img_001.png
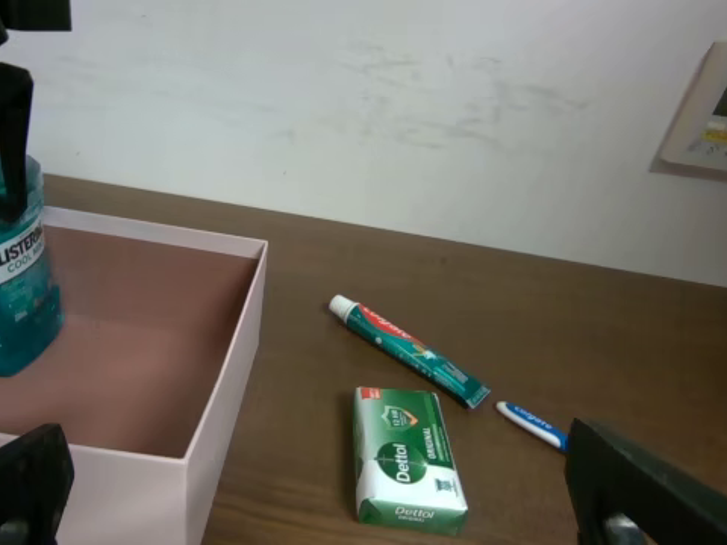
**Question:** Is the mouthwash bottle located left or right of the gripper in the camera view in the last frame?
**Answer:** left

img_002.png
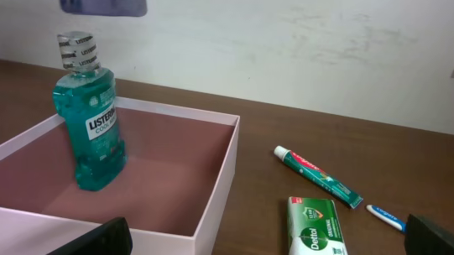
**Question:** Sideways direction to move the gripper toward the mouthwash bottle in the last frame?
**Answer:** left

